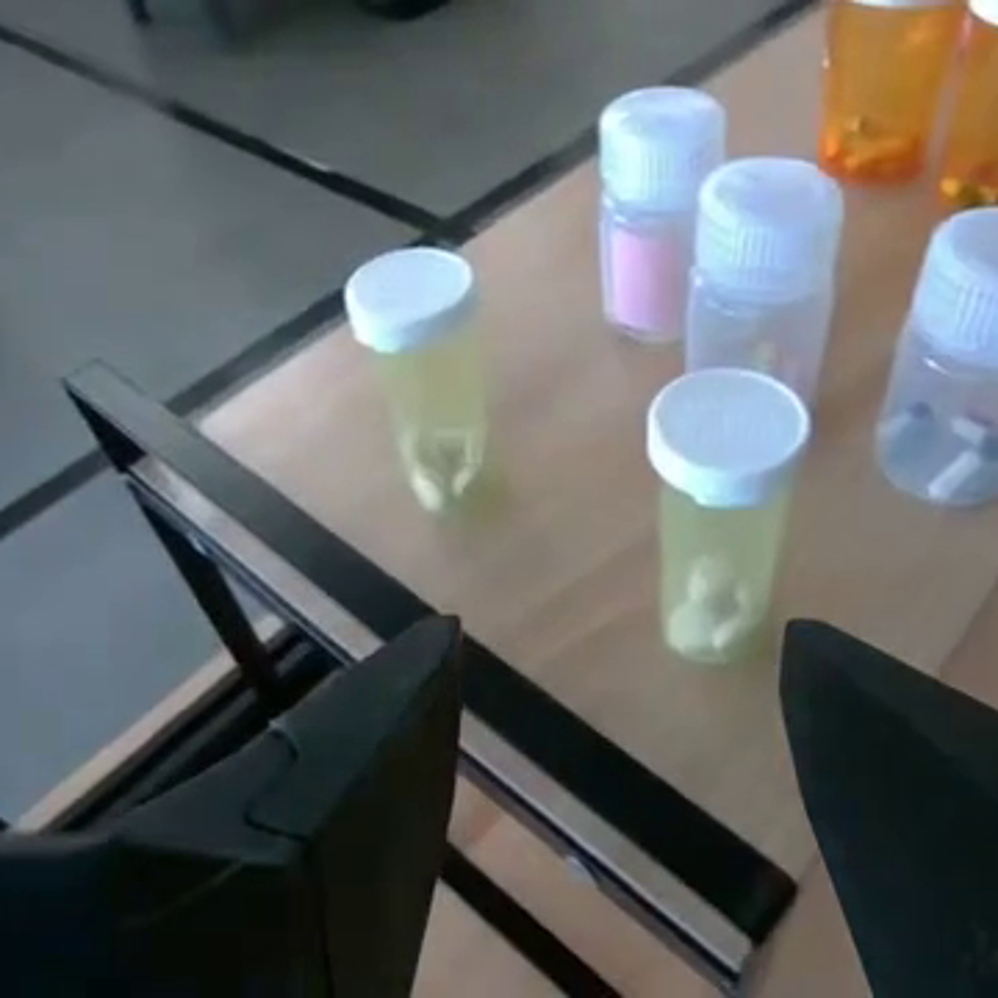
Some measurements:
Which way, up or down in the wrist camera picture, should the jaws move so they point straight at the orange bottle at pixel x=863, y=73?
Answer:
up
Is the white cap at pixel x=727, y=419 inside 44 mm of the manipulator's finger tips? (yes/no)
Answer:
no
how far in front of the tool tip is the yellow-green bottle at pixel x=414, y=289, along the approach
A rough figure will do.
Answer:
92 mm
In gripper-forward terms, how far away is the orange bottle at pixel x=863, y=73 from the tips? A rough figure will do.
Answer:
218 mm
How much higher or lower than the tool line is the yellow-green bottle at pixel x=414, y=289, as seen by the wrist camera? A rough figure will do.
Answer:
up by 34 mm
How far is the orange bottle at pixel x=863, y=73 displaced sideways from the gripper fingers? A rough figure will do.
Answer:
right by 87 mm
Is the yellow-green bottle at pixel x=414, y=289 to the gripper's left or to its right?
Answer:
left
